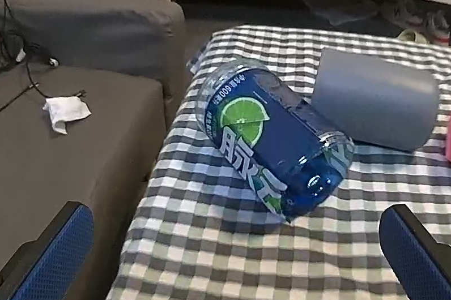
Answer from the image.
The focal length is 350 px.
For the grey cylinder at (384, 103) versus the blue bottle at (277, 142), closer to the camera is the blue bottle.
